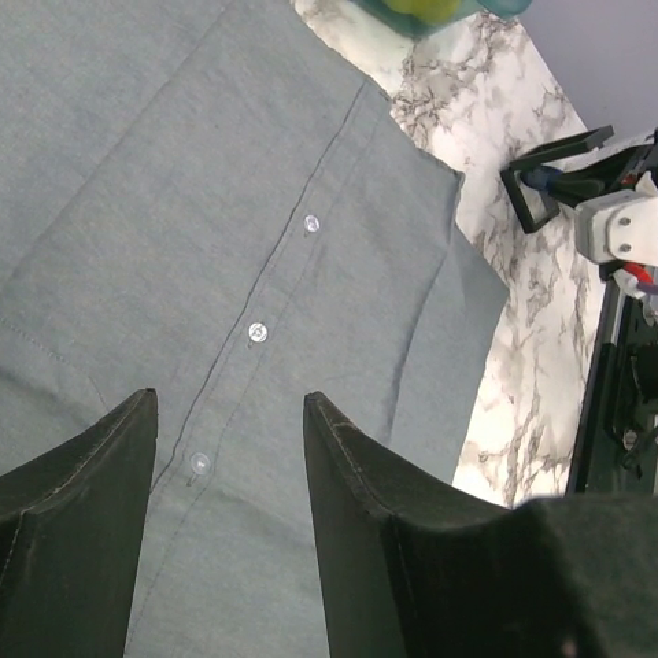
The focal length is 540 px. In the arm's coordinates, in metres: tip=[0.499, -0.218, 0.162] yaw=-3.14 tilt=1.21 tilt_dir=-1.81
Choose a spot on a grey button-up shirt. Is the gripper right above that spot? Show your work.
Grey button-up shirt: at (81, 202)
Where the gripper would land: (88, 435)
Error right in the image ≈ -0.015 m
Error up in the image ≈ 0.116 m
Image right, in the arm's axes = (cos(yaw), sin(yaw)) = (cos(-3.14), sin(-3.14)) = (-1.000, -0.002)
Image up, in the arm's axes = (-sin(yaw), cos(yaw)) = (0.002, -1.000)
Move = error right × image right + error up × image up = -0.015 × (-1.000, -0.002) + 0.116 × (0.002, -1.000) = (0.015, -0.116) m
Goal = tip + move = (0.499, -0.218) + (0.015, -0.116) = (0.514, -0.334) m
Distance to move = √(0.015² + (-0.116)²) = 0.117 m
Lined up (within 0.02 m)? 0.117 ≥ 0.02, so no
